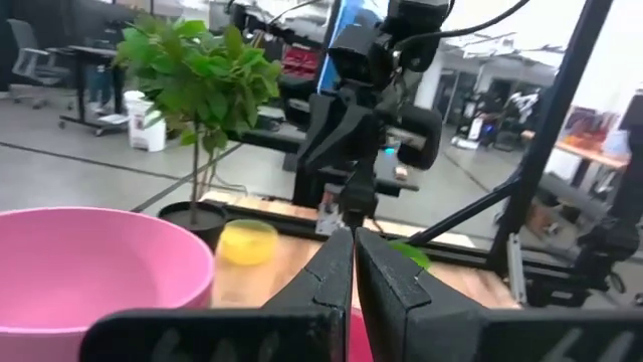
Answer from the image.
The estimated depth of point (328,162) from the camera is 31.3 cm.
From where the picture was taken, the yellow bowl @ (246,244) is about 66.9 cm away.
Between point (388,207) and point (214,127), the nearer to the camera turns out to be point (214,127).
